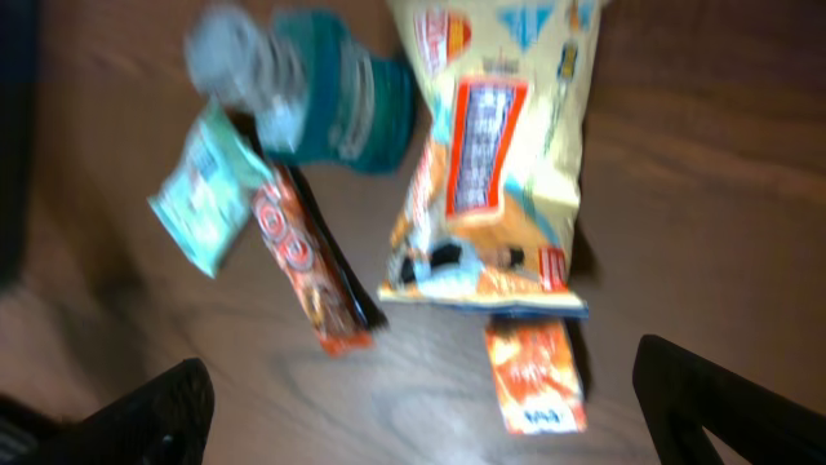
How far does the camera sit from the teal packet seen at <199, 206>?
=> 32.9 cm.
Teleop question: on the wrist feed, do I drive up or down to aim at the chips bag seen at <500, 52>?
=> Up.
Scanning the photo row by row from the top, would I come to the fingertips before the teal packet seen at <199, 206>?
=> No.
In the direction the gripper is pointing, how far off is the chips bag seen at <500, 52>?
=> 16.7 cm.
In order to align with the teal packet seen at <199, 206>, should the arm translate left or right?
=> Left.
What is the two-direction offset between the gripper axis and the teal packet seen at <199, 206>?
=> Left by 16.7 cm, down by 4.8 cm.
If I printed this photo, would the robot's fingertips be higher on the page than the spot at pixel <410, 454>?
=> Yes.
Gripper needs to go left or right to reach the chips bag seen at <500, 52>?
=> Right.
